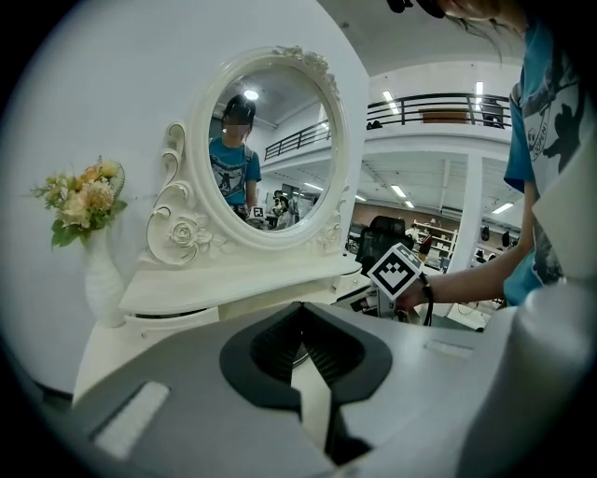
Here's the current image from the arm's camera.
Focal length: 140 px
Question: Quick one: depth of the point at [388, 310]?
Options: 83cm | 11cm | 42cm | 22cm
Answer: 22cm

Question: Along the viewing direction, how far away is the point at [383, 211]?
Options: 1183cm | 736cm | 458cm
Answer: 458cm

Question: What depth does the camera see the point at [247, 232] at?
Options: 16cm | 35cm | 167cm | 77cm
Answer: 35cm

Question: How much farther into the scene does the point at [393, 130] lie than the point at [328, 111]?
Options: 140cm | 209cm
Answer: 140cm

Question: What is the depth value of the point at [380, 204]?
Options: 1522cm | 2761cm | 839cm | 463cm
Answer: 463cm

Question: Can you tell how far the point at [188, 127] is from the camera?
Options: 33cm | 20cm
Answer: 20cm

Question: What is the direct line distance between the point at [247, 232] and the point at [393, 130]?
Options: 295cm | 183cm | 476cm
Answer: 295cm

